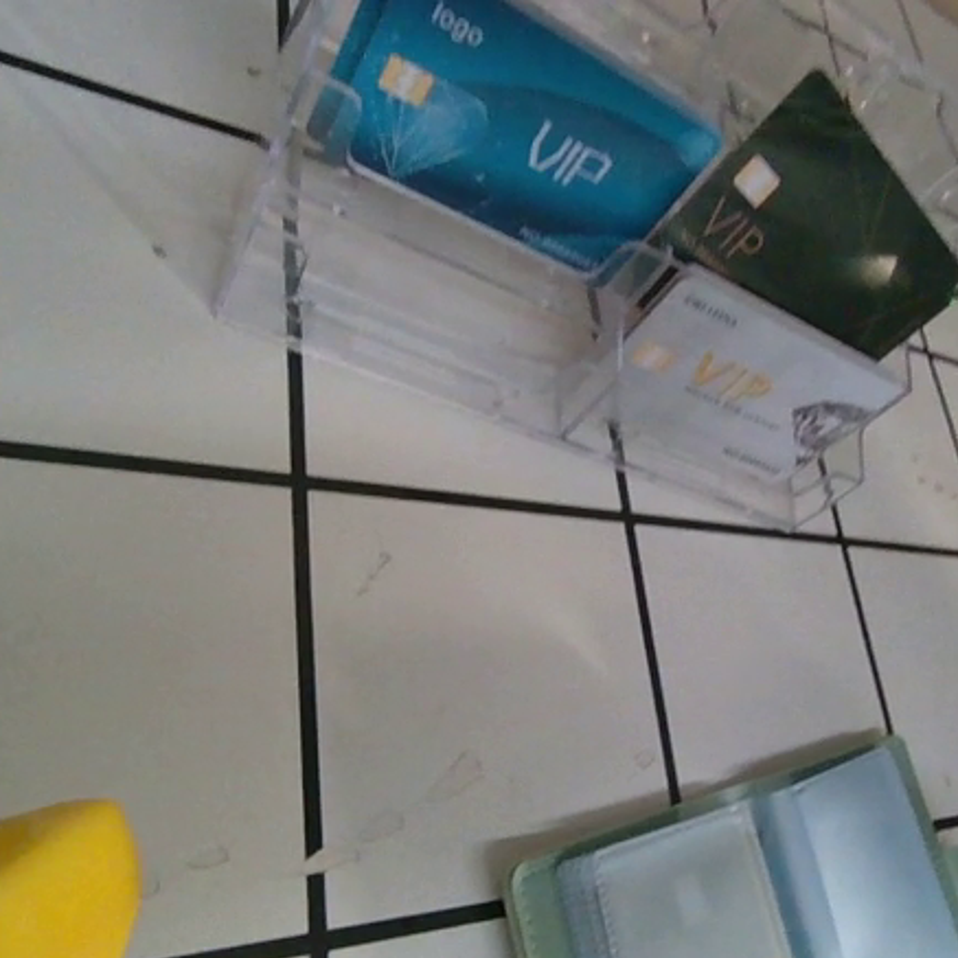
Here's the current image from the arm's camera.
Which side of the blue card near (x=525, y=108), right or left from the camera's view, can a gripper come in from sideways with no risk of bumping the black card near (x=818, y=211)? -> left
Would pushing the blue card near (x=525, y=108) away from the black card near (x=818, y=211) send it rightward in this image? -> no
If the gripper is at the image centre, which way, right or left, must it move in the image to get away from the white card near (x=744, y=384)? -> left
